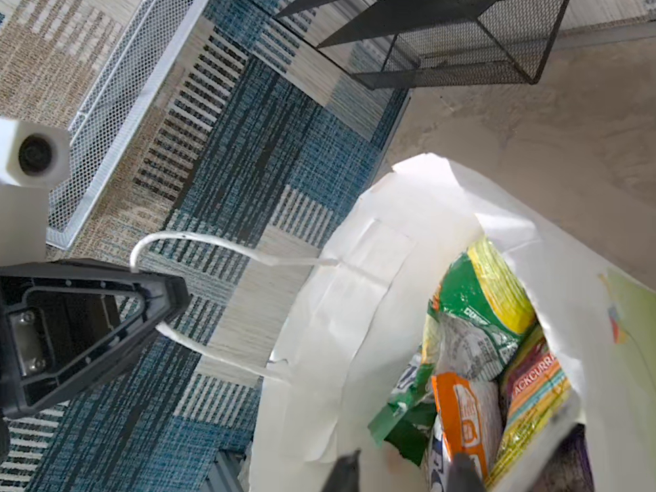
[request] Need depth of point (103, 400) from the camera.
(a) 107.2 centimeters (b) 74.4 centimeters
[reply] b
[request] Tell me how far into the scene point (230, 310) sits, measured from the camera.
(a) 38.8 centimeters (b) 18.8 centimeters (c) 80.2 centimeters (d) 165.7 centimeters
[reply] c
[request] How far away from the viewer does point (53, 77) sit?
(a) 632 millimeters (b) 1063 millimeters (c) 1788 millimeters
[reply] a
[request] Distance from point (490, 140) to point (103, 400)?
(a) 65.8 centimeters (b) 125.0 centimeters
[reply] a
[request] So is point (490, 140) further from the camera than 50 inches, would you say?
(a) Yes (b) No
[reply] b
